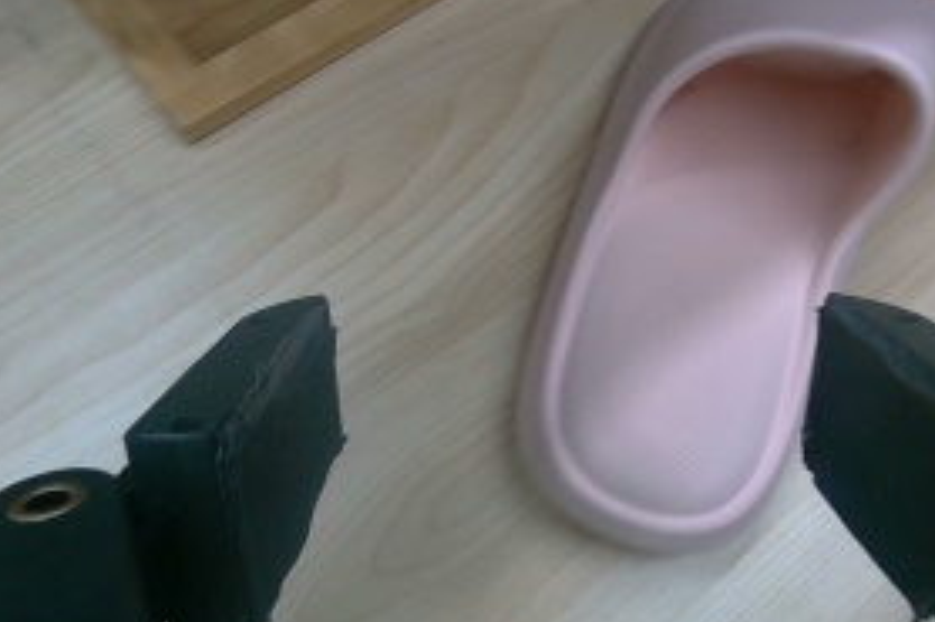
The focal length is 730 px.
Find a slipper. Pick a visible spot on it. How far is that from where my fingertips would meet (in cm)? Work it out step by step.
Where the fingertips would meet: at (557, 335), depth ≈ 10.8 cm
Slipper: at (765, 139), depth ≈ 26.8 cm
Forward = object depth - fingertip depth = 26.8 - 10.8 = 16.0 cm
Right of the fingertips ≈ 8.4 cm
Down from the fingertips ≈ -7.9 cm
Straight-line distance = sqrt(forward^2 + right^2 + down^2) = sqrt(16.0^2 + 8.4^2 + (-7.9)^2) = 19.7 cm
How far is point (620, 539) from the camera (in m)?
0.220
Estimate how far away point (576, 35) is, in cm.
30.0
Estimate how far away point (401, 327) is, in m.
0.253
